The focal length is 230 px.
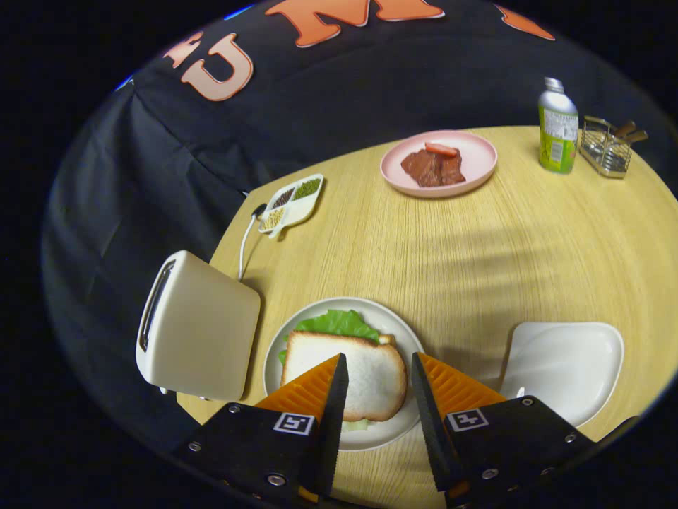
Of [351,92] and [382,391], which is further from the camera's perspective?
[351,92]

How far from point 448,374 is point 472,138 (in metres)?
0.424

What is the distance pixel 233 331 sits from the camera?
0.936 ft

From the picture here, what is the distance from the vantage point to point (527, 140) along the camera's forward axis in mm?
280

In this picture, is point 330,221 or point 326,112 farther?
point 326,112

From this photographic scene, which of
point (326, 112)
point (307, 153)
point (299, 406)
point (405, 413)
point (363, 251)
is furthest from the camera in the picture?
point (307, 153)

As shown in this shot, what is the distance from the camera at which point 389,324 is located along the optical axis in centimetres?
21.7

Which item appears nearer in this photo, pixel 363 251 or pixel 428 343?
pixel 428 343

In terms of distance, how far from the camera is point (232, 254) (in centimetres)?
53.1

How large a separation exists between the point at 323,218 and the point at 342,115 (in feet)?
1.231

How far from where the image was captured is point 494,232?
22.6 cm

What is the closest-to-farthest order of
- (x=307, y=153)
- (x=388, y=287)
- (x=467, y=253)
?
(x=467, y=253)
(x=388, y=287)
(x=307, y=153)

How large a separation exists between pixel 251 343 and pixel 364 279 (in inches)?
8.10

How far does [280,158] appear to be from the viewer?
2.668 feet

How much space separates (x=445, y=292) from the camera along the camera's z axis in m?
0.223

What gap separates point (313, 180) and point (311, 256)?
230 millimetres

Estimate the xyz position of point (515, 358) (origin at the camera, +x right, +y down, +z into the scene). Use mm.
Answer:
(152, 106, 139)

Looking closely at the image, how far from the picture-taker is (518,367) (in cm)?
13.3

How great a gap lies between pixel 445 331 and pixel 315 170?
1.758ft

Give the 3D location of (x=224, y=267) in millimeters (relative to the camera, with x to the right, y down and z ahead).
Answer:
(-282, 33, 517)

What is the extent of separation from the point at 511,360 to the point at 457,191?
244mm

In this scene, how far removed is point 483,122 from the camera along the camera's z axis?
0.383m

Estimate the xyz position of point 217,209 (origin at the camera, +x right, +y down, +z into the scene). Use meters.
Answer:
(-0.541, -0.225, 0.902)
